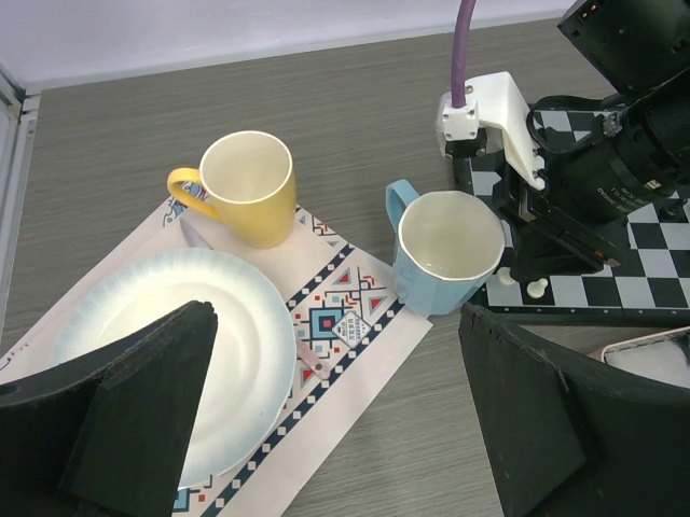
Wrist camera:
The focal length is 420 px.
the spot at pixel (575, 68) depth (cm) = 57
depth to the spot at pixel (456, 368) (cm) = 39
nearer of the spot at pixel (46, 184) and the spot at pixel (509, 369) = spot at pixel (509, 369)
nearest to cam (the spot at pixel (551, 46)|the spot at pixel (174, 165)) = spot at pixel (174, 165)
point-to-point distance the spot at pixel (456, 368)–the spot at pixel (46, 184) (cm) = 50
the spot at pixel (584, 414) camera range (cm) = 7
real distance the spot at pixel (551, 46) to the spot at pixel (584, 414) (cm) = 66
